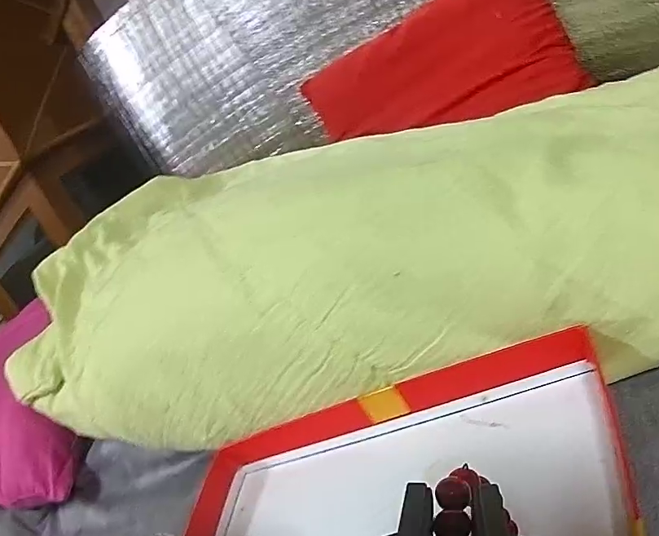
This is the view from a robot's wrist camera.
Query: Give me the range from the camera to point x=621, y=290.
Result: 0.207 m.
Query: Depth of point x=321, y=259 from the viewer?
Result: 0.288 m.
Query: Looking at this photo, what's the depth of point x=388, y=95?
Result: 0.743 m.
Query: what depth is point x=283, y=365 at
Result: 0.306 m.
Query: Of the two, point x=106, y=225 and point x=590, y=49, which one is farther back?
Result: Point x=590, y=49.
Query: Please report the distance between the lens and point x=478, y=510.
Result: 0.100 m.
